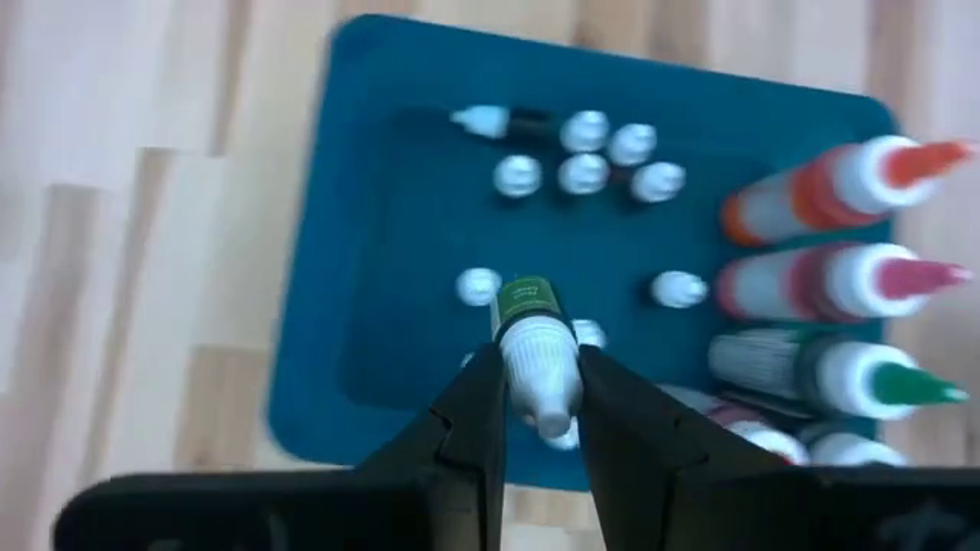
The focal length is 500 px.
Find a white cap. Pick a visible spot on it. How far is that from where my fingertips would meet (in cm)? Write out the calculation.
Where the fingertips would meet: pixel (539, 362), depth ~ 10.9 cm
White cap: pixel (659, 178), depth ~ 24.1 cm
Ahead = object depth - fingertip depth = 24.1 - 10.9 = 13.2 cm
Right of the fingertips ~ 7.1 cm
Down from the fingertips ~ -6.7 cm
Straight-line distance = sqrt(ahead**2 + right**2 + down**2) = sqrt(13.2**2 + 7.1**2 + (-6.7)**2) = 16.4 cm
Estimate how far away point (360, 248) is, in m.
0.269
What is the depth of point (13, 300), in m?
0.259
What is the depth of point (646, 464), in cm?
6.6
